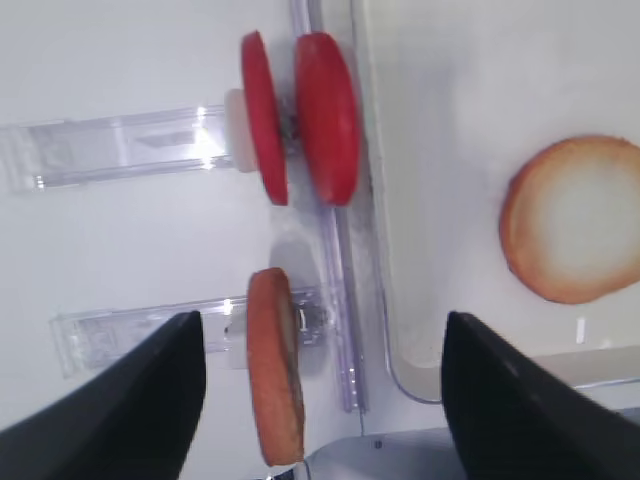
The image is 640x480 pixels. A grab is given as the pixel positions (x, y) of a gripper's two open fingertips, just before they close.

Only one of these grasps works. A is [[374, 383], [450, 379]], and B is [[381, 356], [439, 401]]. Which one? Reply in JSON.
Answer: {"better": "A", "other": "slips"}

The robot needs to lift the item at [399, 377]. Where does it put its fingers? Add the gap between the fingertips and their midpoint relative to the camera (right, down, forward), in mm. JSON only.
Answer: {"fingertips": [[401, 401], [415, 357]], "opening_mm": 31, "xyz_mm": [55, 103, 311]}

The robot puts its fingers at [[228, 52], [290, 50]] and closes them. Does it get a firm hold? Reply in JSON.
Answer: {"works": true}

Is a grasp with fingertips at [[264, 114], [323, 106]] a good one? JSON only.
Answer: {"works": false, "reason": "finger_hits_object"}

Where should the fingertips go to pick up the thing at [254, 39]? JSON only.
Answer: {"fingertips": [[256, 24], [279, 214]]}

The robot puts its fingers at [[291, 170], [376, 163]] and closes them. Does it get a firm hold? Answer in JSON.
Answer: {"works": true}

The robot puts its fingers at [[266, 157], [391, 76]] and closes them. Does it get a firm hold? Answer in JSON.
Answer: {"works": false, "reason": "blocked"}

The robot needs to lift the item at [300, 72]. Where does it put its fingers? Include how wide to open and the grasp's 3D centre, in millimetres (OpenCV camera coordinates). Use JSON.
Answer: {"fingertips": [[285, 136], [373, 119]], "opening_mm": 41, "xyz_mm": [4, -42, 227]}

